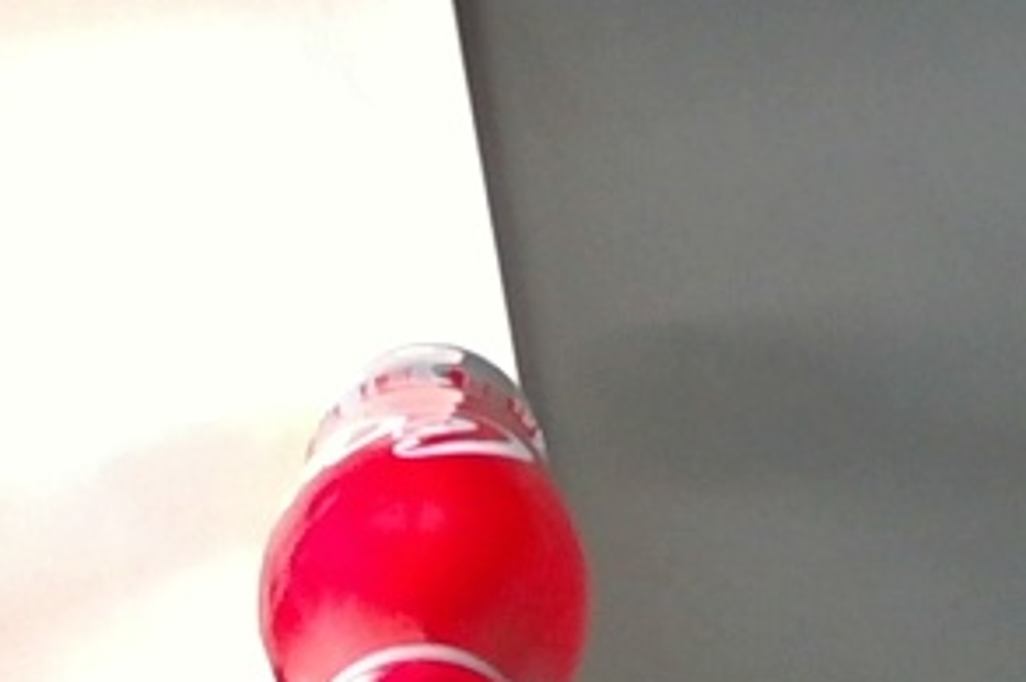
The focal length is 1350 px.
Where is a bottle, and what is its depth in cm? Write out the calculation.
Position in the image: (421, 564)
Edges: (271, 655), (579, 655)
Size in the image = 579 - 271 = 308 px
Physical size ~ 4.1 cm
Distance from the camera = focal length * physical size / size in the image = 1350 * 4.1 / 308 = 18.0 cm
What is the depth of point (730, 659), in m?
0.459
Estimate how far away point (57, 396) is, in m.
0.443
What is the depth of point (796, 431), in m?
0.446
